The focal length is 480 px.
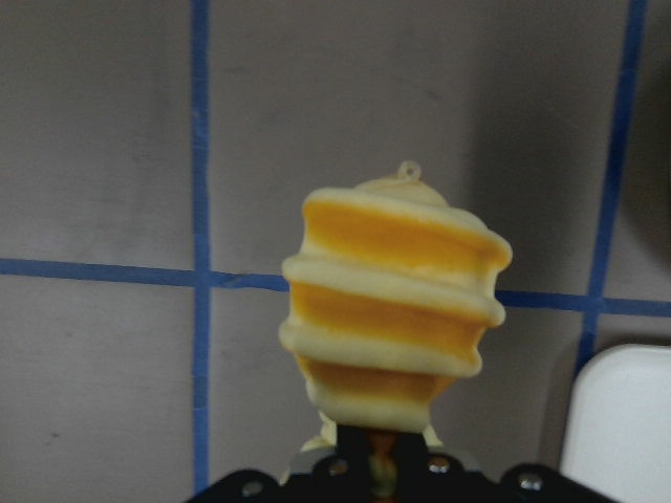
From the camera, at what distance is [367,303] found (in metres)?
0.122

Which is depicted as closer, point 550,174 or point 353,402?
point 353,402

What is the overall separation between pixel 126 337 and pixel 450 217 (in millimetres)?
246

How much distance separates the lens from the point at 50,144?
275 mm

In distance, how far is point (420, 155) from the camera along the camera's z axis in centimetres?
27.9

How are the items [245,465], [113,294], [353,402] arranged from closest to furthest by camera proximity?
[353,402] < [113,294] < [245,465]

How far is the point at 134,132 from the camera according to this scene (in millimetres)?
274

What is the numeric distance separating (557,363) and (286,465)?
0.186 m

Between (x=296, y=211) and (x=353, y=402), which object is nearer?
(x=353, y=402)

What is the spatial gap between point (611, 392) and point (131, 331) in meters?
0.302

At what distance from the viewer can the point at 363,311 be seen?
122 millimetres

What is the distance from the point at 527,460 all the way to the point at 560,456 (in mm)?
21

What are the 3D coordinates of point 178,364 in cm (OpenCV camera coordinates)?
(-10.2, 7.2, 30.2)

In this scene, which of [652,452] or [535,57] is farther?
[652,452]

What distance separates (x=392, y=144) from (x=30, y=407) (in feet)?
0.918

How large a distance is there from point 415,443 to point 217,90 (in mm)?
219

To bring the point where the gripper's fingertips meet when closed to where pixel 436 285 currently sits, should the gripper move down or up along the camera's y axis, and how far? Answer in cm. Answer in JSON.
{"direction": "up", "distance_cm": 5.1}

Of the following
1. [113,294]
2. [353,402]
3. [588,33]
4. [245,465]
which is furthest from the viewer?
[245,465]

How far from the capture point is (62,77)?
0.268 metres

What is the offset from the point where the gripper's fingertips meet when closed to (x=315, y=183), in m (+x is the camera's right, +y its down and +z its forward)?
(-0.026, -0.097, 0.122)

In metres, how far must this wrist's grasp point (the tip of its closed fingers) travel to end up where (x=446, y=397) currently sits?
0.163

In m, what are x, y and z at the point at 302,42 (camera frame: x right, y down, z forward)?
(-0.022, -0.113, 0.266)

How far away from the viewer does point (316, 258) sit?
0.416 feet

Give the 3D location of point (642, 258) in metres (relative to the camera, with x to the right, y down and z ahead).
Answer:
(0.182, 0.006, 0.292)

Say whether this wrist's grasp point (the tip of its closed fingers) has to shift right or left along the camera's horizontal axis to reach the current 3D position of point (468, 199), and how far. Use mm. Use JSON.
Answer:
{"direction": "right", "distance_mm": 63}

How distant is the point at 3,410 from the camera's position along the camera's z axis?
30.7 cm

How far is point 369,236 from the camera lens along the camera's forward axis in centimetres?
12.3
